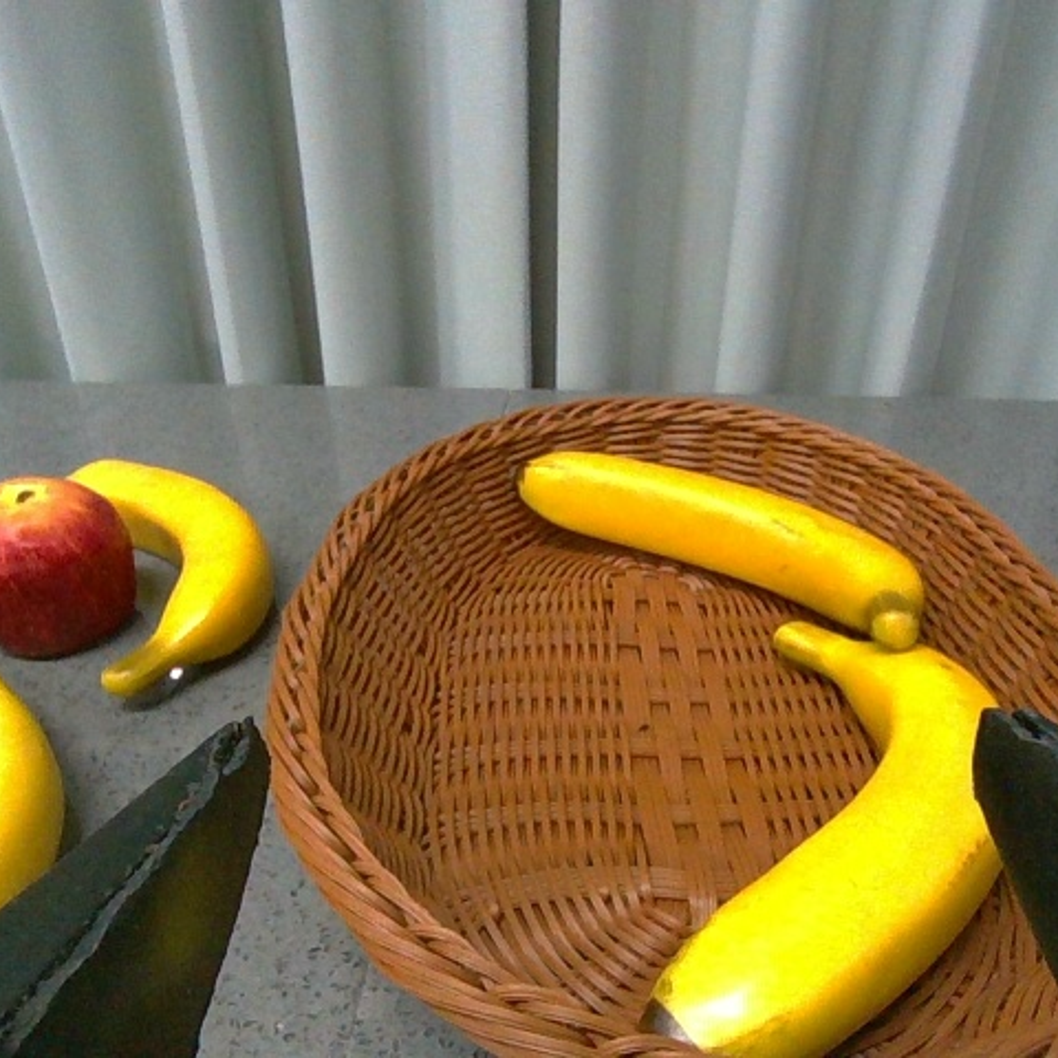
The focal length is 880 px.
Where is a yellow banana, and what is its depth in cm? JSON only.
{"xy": [750, 534], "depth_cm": 36.2}
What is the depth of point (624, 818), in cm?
27.6
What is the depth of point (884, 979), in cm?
19.6
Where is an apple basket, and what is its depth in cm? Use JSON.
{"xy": [545, 737], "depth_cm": 30.7}
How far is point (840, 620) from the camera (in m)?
0.333
